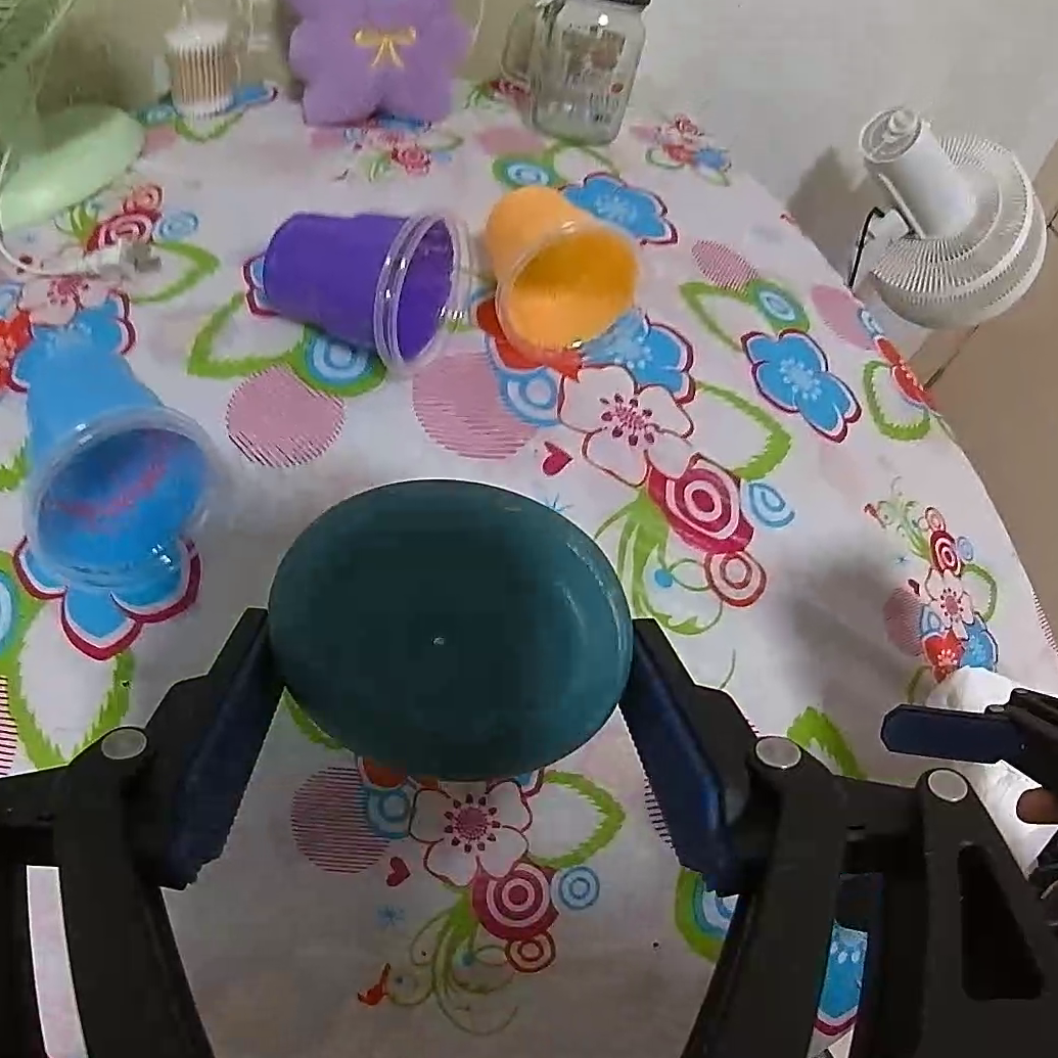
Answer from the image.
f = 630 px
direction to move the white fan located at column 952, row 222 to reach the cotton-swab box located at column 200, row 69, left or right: left
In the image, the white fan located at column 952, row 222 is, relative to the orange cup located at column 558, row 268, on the right.
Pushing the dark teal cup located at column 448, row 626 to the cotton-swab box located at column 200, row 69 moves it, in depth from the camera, farther
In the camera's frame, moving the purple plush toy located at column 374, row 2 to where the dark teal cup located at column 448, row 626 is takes 51 millimeters right, 350 millimeters down and 261 millimeters back.
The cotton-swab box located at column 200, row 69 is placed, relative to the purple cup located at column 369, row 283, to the left in this shot.
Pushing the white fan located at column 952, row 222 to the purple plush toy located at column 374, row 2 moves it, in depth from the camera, closer
